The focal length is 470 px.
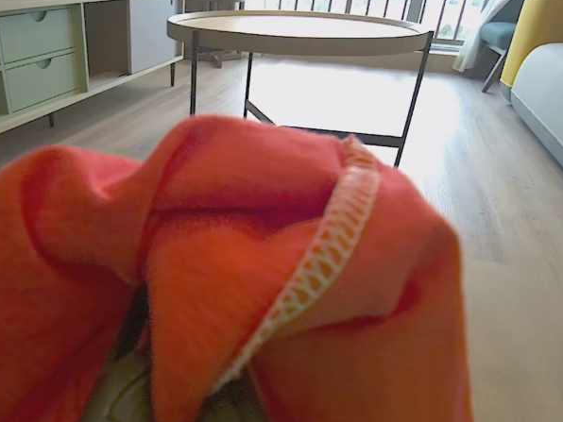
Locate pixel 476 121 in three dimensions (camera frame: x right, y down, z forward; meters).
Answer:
(0.832, -0.395, 2.275)

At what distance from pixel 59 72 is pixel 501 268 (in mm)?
1516

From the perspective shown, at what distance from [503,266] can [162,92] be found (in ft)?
5.924

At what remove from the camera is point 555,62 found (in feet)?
6.593

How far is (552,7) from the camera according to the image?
235.0cm

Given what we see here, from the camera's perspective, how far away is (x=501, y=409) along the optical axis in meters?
0.821

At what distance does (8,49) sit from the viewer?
1334mm

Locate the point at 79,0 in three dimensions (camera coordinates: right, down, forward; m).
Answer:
(-0.742, -0.795, 1.613)

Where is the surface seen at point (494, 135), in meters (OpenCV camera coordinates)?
(0.836, -0.306, 2.106)

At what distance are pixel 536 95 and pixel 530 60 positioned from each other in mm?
275

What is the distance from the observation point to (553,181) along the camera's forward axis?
1.705 metres

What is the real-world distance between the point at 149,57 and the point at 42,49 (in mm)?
749

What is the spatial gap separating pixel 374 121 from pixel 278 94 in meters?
0.539

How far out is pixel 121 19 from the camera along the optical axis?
1.932 meters

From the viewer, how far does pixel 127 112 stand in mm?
2067

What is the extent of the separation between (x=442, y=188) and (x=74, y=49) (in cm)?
138.6

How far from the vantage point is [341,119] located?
6.994 feet

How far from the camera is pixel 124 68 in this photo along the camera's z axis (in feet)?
6.657

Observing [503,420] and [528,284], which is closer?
[503,420]
